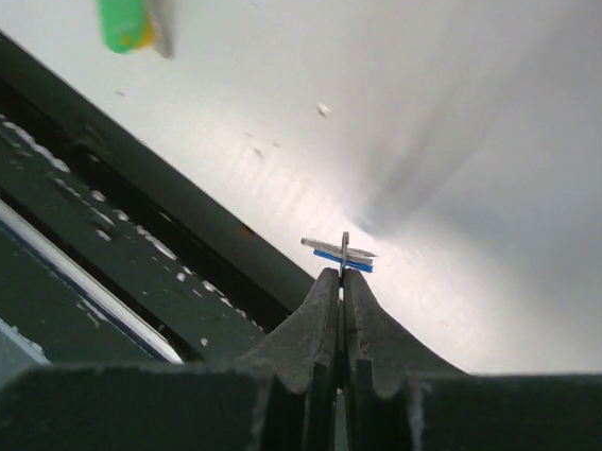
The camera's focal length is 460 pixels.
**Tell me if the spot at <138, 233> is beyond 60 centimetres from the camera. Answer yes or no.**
No

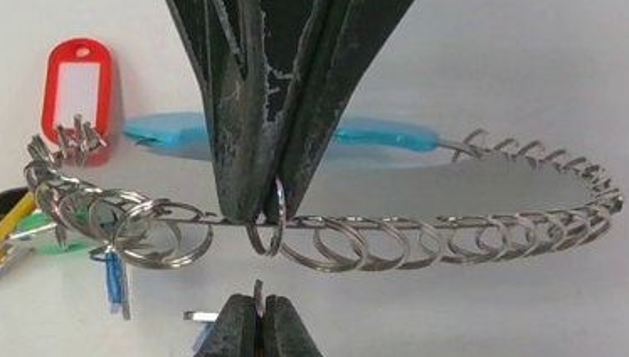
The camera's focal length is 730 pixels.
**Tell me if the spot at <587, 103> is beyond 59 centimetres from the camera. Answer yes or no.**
No

